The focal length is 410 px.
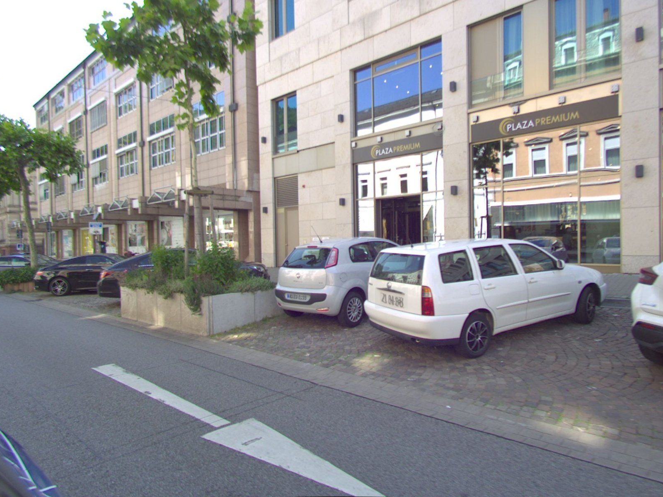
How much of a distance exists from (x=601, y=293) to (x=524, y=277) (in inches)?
72.4

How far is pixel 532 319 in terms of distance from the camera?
5.61 metres

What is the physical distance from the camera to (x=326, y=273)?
695 cm

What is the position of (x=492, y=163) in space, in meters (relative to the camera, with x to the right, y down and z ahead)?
(8.68, -4.46, 22.04)

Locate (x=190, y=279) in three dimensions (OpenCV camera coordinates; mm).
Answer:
(-2617, 560, 7749)

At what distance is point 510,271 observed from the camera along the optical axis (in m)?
5.73

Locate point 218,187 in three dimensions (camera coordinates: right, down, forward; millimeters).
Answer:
(-6115, -3201, 22489)

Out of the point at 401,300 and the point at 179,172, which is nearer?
the point at 401,300

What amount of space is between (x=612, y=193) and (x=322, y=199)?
2495 cm

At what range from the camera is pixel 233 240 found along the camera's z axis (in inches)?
876

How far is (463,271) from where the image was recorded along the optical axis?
5446 millimetres

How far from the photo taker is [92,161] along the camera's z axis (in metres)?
35.3

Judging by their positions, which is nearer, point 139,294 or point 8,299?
point 139,294

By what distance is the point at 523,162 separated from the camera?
34.5 meters

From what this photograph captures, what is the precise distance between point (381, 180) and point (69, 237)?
3201 cm

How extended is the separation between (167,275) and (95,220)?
25.1 meters

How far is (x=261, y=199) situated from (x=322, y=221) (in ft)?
13.9

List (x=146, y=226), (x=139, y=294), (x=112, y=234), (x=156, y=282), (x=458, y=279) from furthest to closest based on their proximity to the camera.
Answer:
(x=112, y=234) → (x=146, y=226) → (x=139, y=294) → (x=156, y=282) → (x=458, y=279)

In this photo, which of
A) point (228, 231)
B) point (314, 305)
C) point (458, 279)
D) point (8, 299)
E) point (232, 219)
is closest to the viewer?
point (458, 279)

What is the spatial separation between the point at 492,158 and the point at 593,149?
15.0m

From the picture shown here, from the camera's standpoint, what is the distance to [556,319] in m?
5.90

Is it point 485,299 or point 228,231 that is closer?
point 485,299

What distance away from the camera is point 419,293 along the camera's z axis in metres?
5.01
